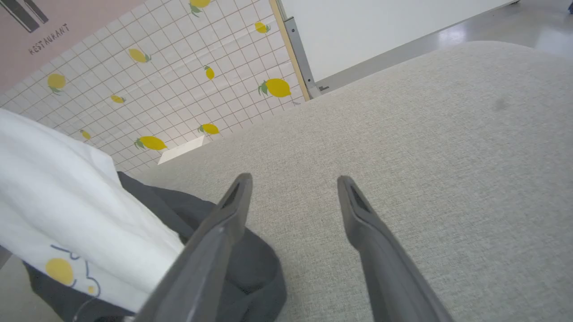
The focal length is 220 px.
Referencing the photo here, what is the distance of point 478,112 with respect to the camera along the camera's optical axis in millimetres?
234

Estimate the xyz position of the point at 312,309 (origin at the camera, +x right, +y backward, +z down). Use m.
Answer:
(0.020, -0.165, 0.113)

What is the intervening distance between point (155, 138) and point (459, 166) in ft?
3.374

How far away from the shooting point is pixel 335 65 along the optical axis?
1015mm

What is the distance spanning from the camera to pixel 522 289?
12.8 centimetres

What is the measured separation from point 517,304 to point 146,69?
3.189 ft

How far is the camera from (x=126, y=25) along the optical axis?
2.171 ft

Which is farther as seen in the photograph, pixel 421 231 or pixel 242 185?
pixel 421 231

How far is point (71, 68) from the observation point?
2.340 ft

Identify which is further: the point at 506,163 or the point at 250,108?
the point at 250,108

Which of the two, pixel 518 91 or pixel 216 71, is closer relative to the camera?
pixel 518 91

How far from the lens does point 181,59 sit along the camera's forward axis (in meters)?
0.745

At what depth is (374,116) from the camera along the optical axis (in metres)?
0.290

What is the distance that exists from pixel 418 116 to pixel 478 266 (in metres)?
0.172

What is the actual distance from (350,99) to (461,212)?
0.222 m

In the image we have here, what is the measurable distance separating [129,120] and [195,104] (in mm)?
277

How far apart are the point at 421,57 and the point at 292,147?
26.9 cm

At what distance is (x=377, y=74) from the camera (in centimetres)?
37.2

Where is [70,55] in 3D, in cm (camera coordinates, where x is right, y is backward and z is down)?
(-71.1, -68.8, -34.4)

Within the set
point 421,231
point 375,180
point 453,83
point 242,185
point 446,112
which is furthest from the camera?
point 453,83

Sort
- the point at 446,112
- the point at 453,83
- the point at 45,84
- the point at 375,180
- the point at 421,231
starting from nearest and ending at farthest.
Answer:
the point at 421,231
the point at 375,180
the point at 446,112
the point at 453,83
the point at 45,84

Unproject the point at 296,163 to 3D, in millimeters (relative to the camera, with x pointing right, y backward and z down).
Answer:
(12, -280, 4)

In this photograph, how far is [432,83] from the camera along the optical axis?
29.8 centimetres
